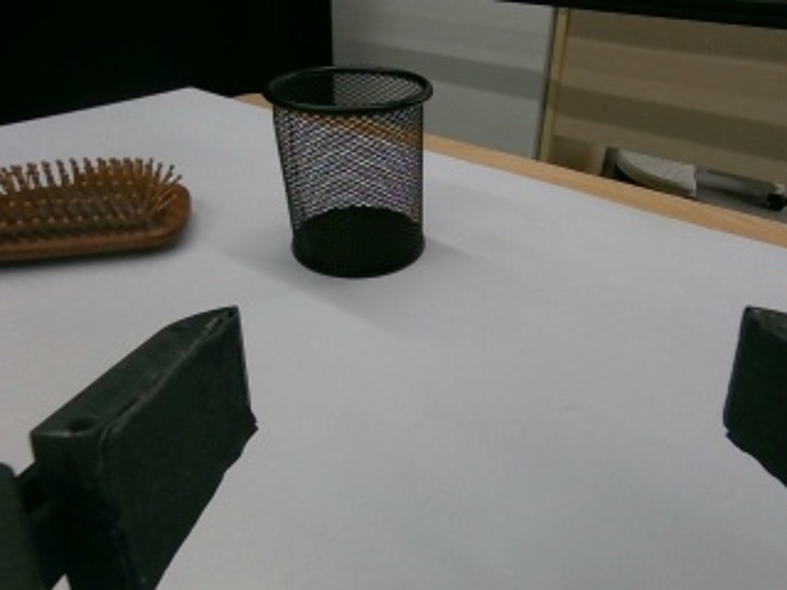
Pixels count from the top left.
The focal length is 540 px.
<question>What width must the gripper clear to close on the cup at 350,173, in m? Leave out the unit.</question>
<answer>0.075</answer>
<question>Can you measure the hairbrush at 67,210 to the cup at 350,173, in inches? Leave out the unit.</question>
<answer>7.3</answer>
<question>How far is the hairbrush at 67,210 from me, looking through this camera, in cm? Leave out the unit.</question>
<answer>32.1</answer>
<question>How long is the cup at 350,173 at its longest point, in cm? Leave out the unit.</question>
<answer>12.5</answer>
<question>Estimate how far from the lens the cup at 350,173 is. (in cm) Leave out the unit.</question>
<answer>27.6</answer>
